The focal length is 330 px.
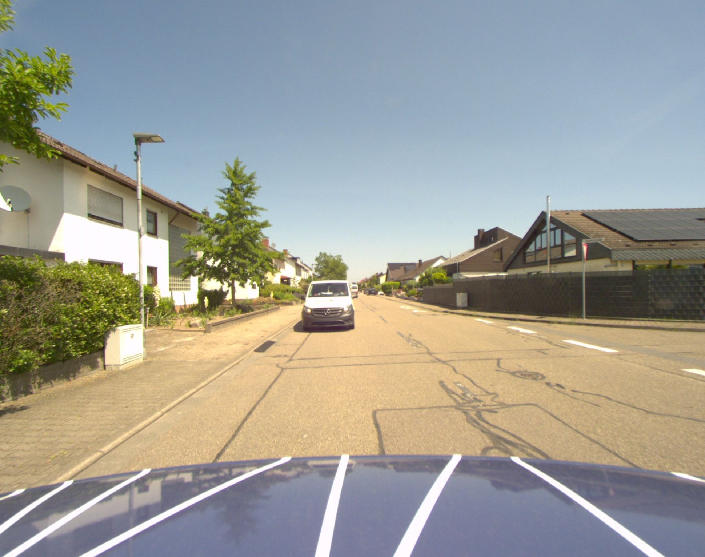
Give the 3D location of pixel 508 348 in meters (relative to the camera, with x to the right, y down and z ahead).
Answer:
(3.96, 1.79, 8.44)

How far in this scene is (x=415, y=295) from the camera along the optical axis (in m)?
41.5

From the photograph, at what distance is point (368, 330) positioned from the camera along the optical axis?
488 inches

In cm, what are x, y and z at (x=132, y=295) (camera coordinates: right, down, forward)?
(-464, 37, 686)

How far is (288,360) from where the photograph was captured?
306 inches

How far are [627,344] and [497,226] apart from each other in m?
31.6

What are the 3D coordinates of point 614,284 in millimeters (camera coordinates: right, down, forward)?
(10080, 266, 12977)

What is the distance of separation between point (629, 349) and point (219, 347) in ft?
34.2

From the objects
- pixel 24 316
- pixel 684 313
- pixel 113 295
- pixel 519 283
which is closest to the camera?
pixel 24 316

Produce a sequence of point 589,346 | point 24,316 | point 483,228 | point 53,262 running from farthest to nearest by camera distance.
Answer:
point 483,228 > point 53,262 > point 589,346 > point 24,316

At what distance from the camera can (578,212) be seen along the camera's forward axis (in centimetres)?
2382

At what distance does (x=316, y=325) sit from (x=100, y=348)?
6288mm

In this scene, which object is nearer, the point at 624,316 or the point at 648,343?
the point at 648,343

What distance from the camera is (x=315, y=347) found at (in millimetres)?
9174

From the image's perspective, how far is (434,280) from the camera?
32.5m

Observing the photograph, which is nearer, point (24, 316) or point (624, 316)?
point (24, 316)

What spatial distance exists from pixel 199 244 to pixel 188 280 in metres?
4.89

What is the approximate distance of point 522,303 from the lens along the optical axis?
51.5ft

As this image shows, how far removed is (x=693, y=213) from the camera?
23.0 m

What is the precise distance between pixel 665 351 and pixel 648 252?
13531mm

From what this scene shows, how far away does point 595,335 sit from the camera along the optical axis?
10.4 metres

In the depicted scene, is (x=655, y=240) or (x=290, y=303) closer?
(x=655, y=240)

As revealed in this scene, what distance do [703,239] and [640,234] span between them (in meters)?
2.96
